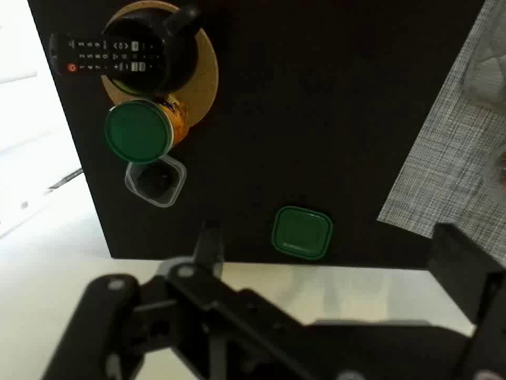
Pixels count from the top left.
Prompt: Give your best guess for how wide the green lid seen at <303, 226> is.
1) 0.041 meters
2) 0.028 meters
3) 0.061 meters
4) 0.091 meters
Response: 4) 0.091 meters

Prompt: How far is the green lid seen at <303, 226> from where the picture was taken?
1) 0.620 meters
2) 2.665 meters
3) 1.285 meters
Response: 1) 0.620 meters

